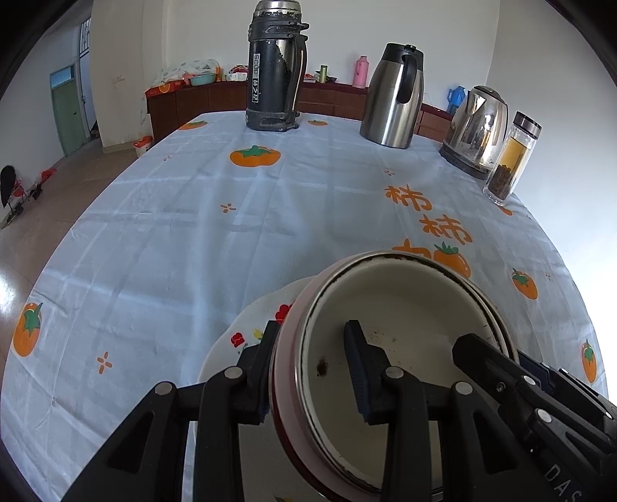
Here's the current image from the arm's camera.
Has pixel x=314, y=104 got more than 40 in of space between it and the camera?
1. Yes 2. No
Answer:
1. Yes
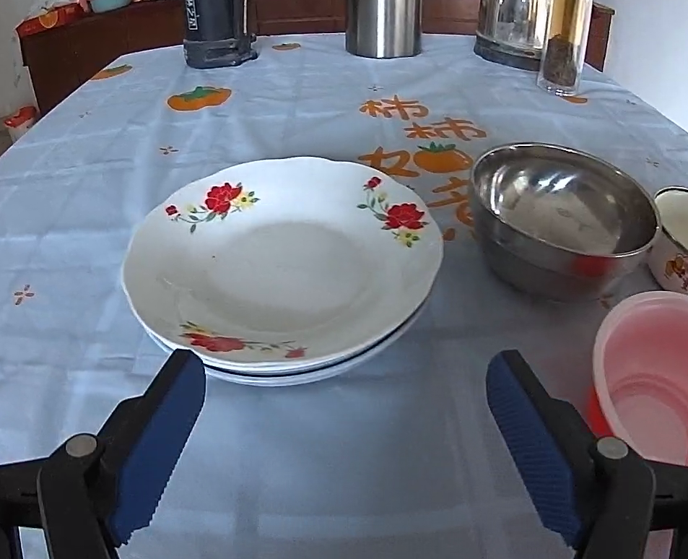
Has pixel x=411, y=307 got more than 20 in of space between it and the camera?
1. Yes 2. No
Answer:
2. No
